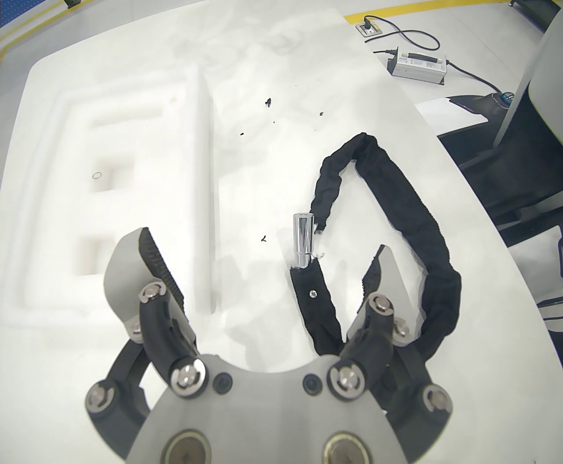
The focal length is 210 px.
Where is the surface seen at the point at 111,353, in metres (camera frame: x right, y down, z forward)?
(-0.152, 0.113, 0.194)

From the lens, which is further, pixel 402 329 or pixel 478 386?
pixel 478 386

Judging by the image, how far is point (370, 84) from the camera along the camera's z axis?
28.7 cm

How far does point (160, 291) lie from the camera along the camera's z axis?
0.280 ft

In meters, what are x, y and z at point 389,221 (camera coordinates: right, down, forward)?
(0.130, -0.016, 0.224)

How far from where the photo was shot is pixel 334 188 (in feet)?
0.710

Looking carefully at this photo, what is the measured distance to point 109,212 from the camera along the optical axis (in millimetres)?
210

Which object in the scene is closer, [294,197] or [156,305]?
[156,305]

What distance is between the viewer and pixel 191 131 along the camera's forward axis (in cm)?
22.8

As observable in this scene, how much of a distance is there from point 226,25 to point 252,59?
0.368 feet

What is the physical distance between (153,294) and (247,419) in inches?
2.27

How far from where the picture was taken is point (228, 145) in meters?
0.268

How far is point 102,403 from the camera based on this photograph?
6.1 cm

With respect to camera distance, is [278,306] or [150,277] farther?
[278,306]

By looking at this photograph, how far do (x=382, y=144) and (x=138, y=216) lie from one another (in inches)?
11.42

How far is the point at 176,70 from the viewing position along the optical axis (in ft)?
0.843

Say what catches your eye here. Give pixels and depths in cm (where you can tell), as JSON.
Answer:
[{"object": "chain lock", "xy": [412, 207]}, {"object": "metal barrel", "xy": [303, 240], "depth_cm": 18.6}]

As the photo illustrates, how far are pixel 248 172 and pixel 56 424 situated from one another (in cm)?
32.9
